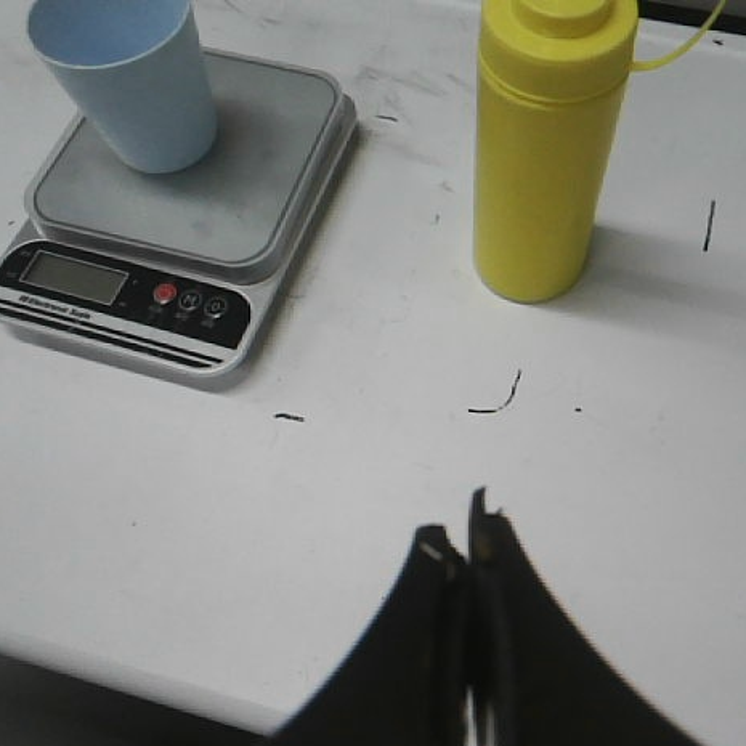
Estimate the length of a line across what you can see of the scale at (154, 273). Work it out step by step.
Physical size ≈ 15.0 cm
Edges: (53, 151), (296, 260)
Size in the image = √((296 - 53)² + (260 - 151)²) = 266 px
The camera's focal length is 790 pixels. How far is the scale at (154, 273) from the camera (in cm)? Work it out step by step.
Depth = focal length × physical size / size in the image = 790 × 15.0 / 266 = 44.5 cm
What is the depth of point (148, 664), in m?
0.347
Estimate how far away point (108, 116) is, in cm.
38.5
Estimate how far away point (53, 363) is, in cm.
41.9
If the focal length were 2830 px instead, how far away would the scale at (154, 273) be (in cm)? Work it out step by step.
Depth = focal length × physical size / size in the image = 2830 × 15.0 / 266 = 159.6 cm
